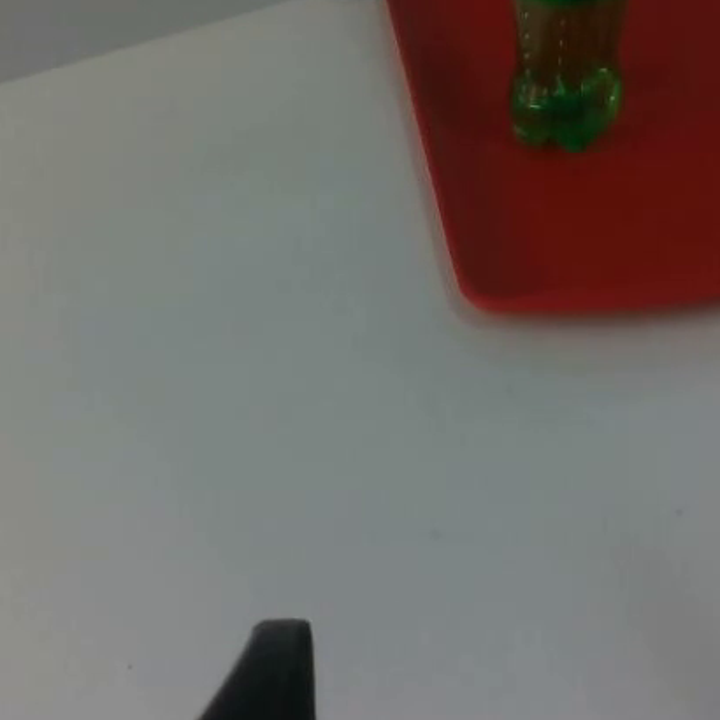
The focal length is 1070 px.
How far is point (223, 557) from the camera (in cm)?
47.6
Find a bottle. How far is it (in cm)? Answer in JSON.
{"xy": [566, 95], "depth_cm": 58.8}
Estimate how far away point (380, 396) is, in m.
0.522
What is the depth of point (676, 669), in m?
0.419
